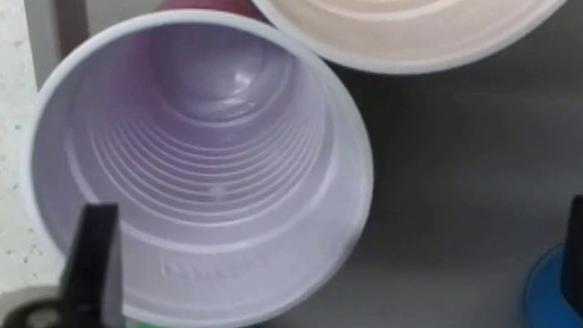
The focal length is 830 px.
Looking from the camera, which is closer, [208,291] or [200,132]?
[208,291]

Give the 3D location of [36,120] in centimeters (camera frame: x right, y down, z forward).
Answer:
(-6.8, -1.1, 21.5)

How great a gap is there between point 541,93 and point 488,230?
0.061 metres

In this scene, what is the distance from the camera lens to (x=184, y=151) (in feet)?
0.979

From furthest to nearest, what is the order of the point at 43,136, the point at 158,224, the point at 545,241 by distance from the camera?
1. the point at 545,241
2. the point at 158,224
3. the point at 43,136

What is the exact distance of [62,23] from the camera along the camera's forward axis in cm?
31.3

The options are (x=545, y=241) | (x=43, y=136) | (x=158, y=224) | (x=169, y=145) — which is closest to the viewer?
(x=43, y=136)

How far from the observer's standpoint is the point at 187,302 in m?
0.232

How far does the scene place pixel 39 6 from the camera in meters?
0.310

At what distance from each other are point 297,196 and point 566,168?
0.143m

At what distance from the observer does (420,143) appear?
34.2 centimetres

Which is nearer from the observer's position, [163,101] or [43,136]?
[43,136]

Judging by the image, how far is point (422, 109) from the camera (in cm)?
33.7

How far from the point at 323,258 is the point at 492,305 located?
165 millimetres

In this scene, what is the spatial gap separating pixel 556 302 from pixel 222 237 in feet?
0.516

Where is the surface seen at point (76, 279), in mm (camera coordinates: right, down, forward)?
(-33, 18, 126)

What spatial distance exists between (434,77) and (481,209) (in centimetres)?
6.0

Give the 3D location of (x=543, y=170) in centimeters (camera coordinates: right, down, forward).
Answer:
(10.0, 0.3, 35.0)

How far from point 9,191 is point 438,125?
0.177 metres

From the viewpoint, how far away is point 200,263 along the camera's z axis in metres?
0.245

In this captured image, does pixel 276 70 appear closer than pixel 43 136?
No

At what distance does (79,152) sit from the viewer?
0.808ft

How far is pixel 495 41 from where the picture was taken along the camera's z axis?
0.676 ft
